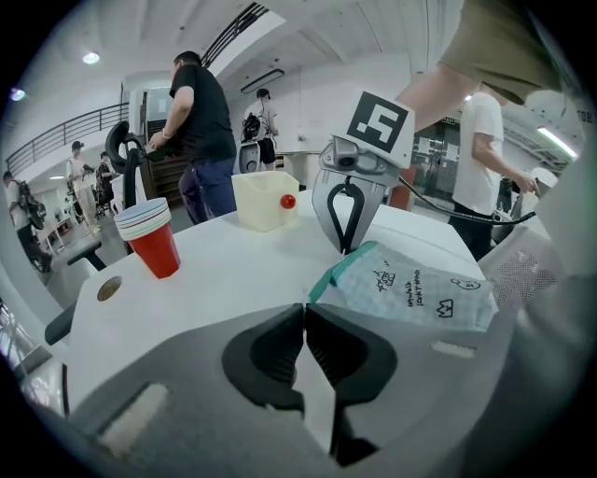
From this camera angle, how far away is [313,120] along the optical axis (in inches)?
84.02

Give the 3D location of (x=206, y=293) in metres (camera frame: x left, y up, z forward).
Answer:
(0.112, -0.069, 0.145)

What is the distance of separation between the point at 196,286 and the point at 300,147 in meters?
3.00

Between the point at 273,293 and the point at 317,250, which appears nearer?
the point at 273,293

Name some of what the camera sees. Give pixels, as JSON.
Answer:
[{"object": "pale-green printed fabric pouch", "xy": [420, 294]}]

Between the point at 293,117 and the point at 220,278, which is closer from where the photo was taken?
the point at 220,278

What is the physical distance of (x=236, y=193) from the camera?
28.5 cm

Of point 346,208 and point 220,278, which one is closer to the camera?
point 220,278

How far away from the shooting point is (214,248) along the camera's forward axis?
226mm

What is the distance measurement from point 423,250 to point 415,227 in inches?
5.05

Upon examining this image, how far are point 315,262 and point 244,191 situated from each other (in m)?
0.20

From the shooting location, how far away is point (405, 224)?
1.068ft

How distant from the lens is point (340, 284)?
142 mm

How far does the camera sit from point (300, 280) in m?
0.17

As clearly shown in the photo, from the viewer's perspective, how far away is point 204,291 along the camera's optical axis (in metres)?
0.15

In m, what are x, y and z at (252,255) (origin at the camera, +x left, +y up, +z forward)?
(0.075, -0.030, 0.216)

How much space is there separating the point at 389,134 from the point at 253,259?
9.28 inches

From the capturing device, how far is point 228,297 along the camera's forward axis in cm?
14.4
